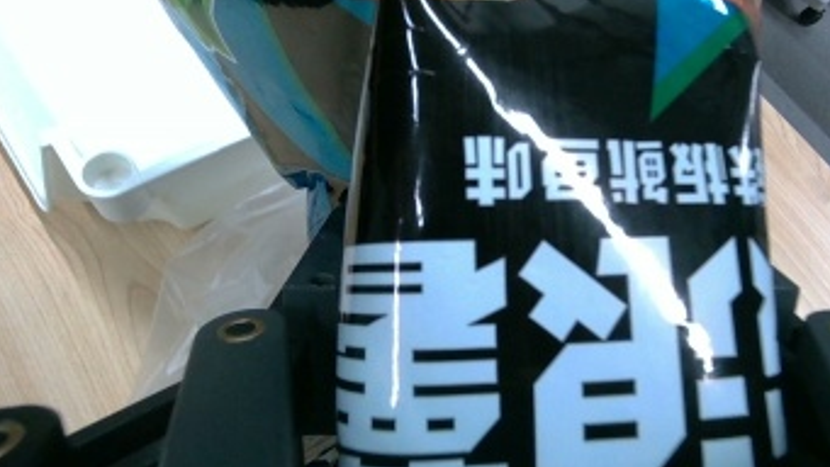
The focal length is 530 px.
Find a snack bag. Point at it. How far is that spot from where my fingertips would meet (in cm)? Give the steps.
Where the fingertips would meet: pixel (508, 229), depth ~ 11.2 cm
Snack bag: pixel (558, 349), depth ~ 5.9 cm
Ahead = object depth - fingertip depth = 5.9 - 11.2 = -5.3 cm
Right of the fingertips ~ 0.2 cm
Down from the fingertips ~ 1.0 cm
Straight-line distance = sqrt(ahead**2 + right**2 + down**2) = sqrt((-5.3)**2 + 0.2**2 + 1.0**2) = 5.4 cm
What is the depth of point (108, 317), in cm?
23.7
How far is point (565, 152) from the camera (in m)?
0.061
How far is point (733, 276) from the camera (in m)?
0.063
